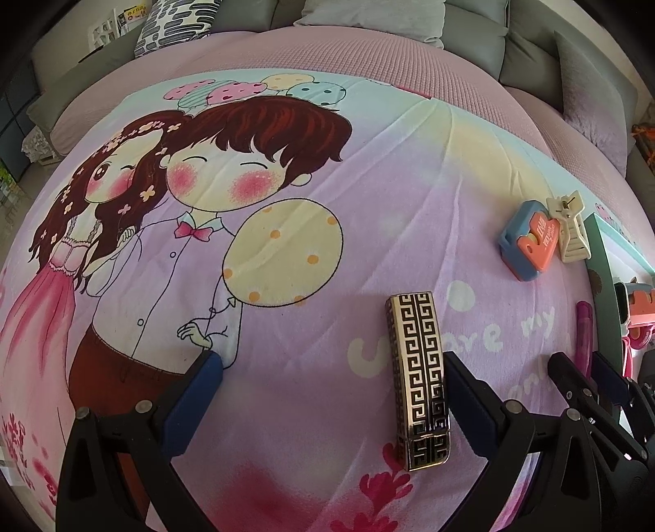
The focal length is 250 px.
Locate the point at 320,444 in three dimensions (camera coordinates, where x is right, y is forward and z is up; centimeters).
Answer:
(-0.3, 9.3, -7.1)

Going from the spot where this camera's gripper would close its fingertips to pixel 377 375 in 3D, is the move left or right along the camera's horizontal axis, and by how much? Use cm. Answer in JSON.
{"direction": "right", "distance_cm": 2.4}

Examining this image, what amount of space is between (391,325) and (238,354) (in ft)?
0.23

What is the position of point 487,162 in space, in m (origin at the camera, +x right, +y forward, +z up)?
(0.145, 0.173, 0.108)

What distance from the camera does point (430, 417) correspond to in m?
0.09

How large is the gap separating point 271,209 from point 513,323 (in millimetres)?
162

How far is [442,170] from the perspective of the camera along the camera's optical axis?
0.16 meters

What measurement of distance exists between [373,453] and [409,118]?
0.25 metres

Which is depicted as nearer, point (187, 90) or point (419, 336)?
point (419, 336)

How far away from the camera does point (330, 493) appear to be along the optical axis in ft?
0.27

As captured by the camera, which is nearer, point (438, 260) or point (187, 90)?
point (438, 260)

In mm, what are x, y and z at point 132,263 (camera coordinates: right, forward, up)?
(-120, 122, 12)

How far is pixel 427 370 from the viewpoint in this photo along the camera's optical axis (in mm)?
99

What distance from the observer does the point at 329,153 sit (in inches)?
6.14

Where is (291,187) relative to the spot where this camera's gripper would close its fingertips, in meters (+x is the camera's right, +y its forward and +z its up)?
(-0.021, 0.013, 0.092)

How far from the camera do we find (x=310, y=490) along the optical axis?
0.08m

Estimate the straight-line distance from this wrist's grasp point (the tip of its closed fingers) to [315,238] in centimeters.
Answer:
5.8

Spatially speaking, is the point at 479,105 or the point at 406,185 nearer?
the point at 406,185

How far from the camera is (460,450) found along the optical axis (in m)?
0.09

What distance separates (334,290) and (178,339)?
0.271 feet

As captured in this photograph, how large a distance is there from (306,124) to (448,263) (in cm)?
14.6

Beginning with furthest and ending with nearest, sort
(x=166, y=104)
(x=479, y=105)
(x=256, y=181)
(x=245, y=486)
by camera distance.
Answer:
(x=479, y=105)
(x=166, y=104)
(x=256, y=181)
(x=245, y=486)

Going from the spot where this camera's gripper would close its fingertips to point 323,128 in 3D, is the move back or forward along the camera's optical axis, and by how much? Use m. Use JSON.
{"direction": "forward", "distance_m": 0.037}

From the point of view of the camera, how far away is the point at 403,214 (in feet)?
0.46

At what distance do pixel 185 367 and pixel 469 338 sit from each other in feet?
0.47

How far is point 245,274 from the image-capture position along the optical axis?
0.12m

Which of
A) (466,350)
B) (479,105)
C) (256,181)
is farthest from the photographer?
(479,105)
